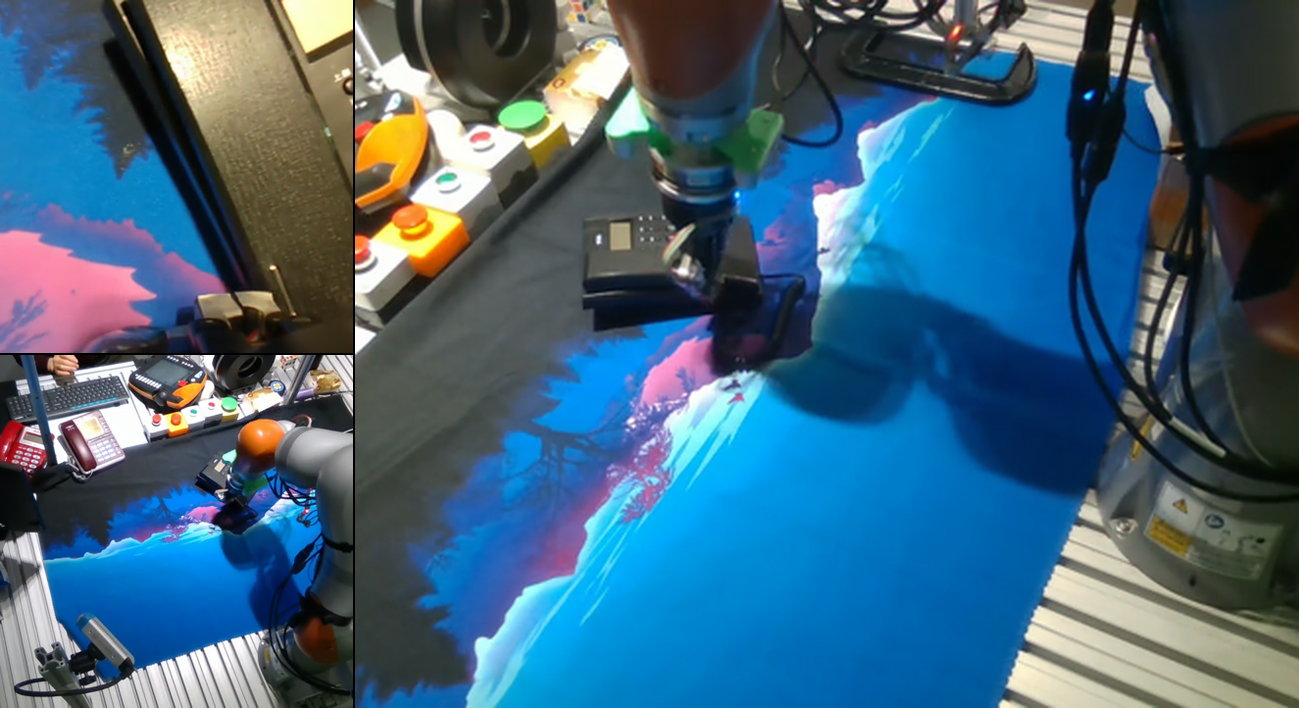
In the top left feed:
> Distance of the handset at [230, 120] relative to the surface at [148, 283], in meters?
0.092 metres
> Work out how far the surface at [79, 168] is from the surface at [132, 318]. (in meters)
0.072 metres
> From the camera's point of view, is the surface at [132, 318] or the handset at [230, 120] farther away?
the surface at [132, 318]
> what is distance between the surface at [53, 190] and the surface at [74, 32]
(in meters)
0.075 metres
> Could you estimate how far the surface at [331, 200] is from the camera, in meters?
0.225 metres
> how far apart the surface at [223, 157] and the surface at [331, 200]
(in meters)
0.044 metres
